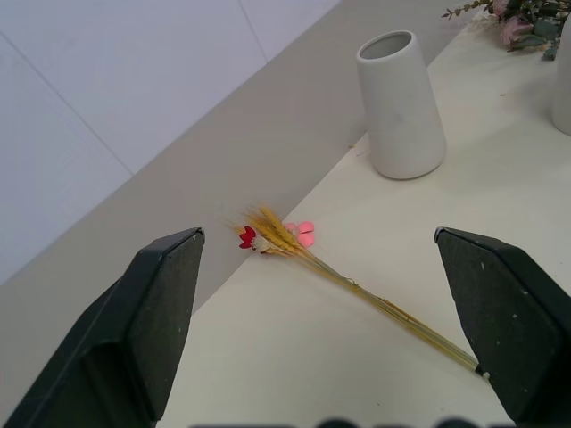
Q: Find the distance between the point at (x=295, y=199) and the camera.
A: The point at (x=295, y=199) sits about 454 mm away.
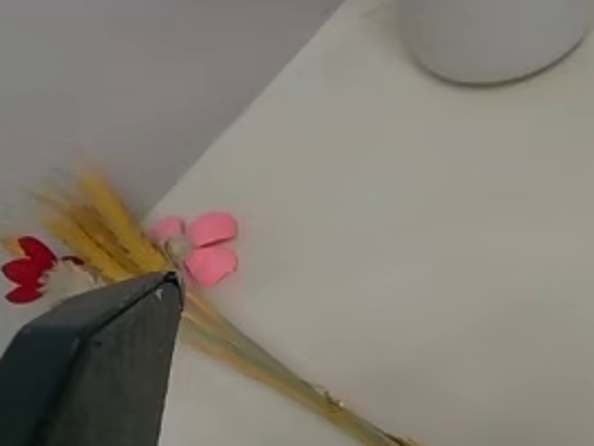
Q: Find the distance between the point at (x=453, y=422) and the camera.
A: The point at (x=453, y=422) sits about 277 mm away.
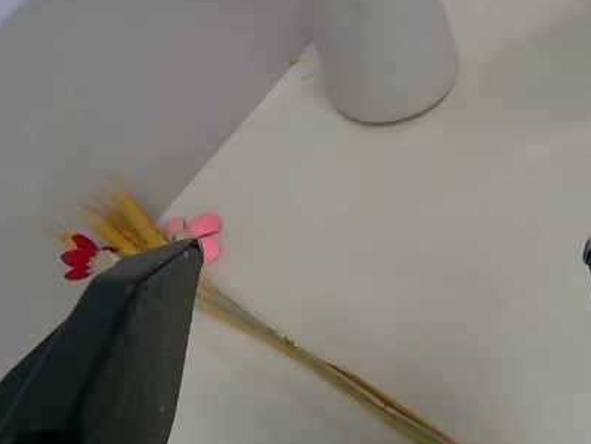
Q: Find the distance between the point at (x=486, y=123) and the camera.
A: The point at (x=486, y=123) sits about 334 mm away.
